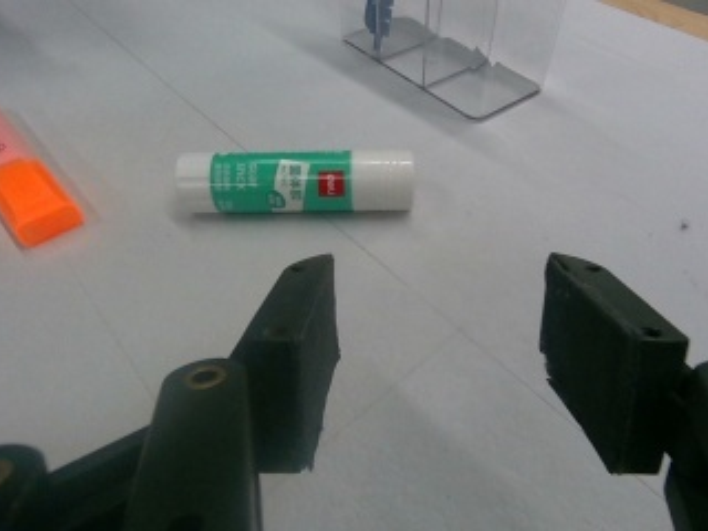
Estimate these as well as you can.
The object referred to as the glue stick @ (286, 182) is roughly 9.4 cm long.
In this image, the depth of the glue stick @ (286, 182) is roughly 19.3 cm.
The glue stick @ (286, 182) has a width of 2.3 cm.
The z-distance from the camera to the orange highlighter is 19.1 cm.
